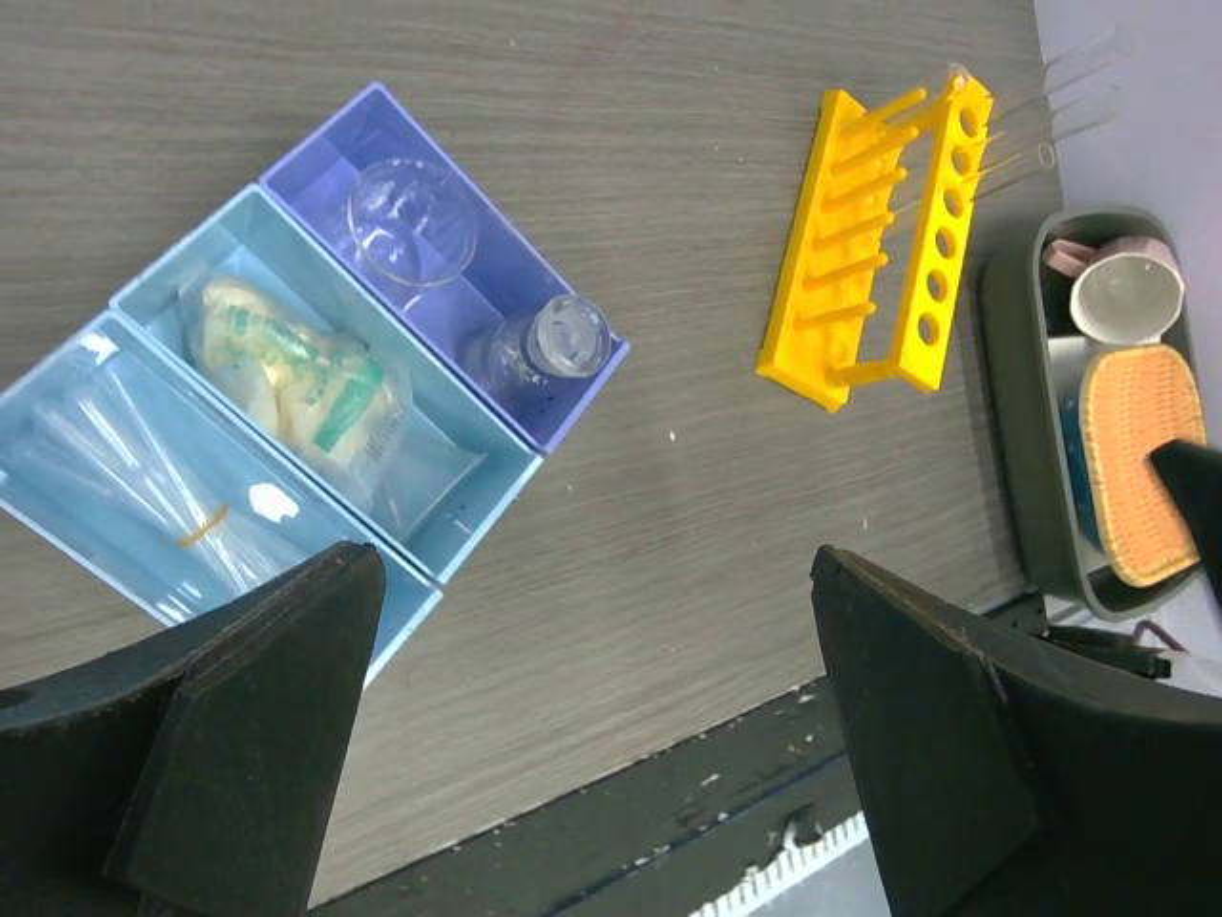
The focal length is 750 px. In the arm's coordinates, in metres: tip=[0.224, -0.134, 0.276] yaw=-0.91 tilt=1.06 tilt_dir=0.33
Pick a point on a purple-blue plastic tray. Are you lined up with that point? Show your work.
Purple-blue plastic tray: at (506, 277)
Going straight down, the gripper lands at: (339, 540)
Offset right in the picture ≈ 0.070 m
Offset up in the picture ≈ 0.134 m
Picture right, in the arm's axes = (cos(yaw), sin(yaw)) = (cos(-0.91), sin(-0.91)) = (0.614, -0.790)
Picture up, in the arm's axes = (-sin(yaw), cos(yaw)) = (0.790, 0.614)
Move = offset right × picture right + offset up × picture up = 0.070 × (0.614, -0.790) + 0.134 × (0.790, 0.614) = (0.149, 0.027) m
Target = tip + move = (0.224, -0.134) + (0.149, 0.027) = (0.373, -0.107) m
Distance to move = √(0.149² + 0.027²) = 0.151 m
Lined up (within 0.02 m)? 0.151 ≥ 0.02, so no
